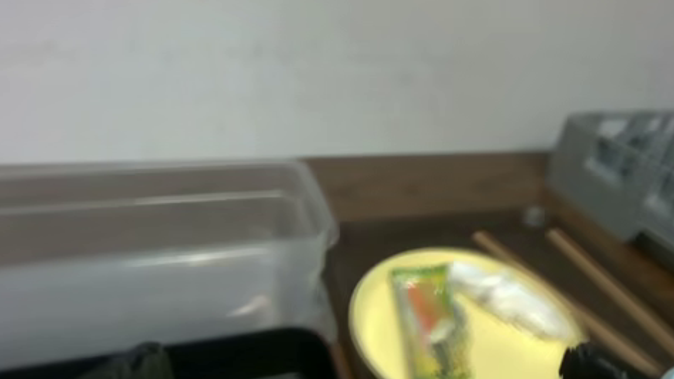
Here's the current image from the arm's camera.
Measured from the camera, the farther of the surface at [494, 176] and the surface at [167, 0] is the surface at [494, 176].
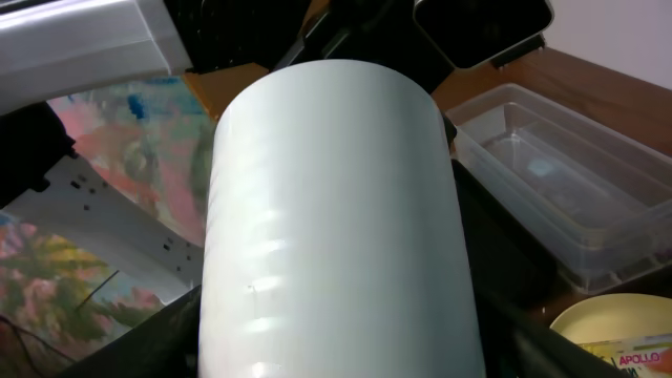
Measured from the camera, the farther of the surface at [41, 288] and the surface at [85, 246] is the surface at [41, 288].
